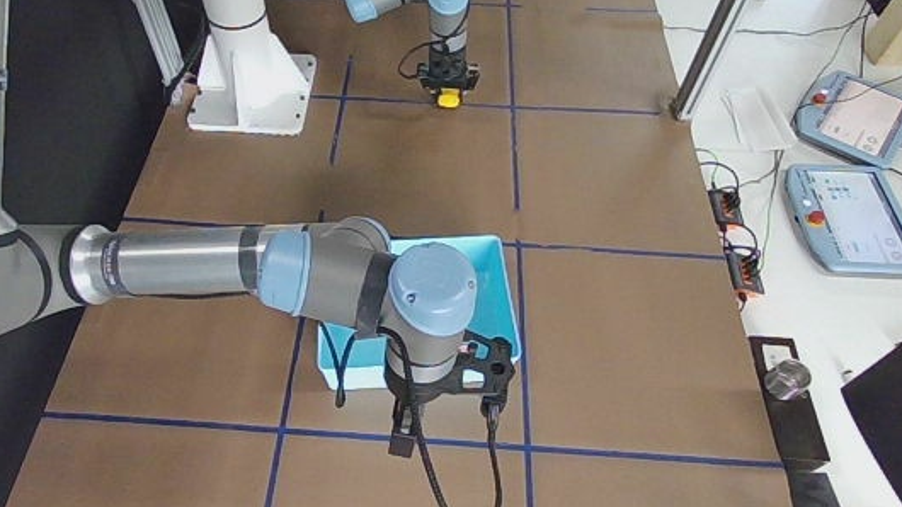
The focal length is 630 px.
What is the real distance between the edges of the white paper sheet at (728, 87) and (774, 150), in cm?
22.3
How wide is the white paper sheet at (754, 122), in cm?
11.4
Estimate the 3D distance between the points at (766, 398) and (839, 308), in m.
0.361
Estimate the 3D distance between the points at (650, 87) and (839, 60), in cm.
64.0
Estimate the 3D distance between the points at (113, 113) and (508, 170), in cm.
89.0
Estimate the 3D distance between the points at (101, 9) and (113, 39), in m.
0.083
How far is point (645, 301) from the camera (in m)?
1.164
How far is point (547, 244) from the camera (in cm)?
123.7
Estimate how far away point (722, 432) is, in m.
1.020
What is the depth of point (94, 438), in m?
1.015
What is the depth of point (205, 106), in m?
1.445
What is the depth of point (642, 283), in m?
1.188
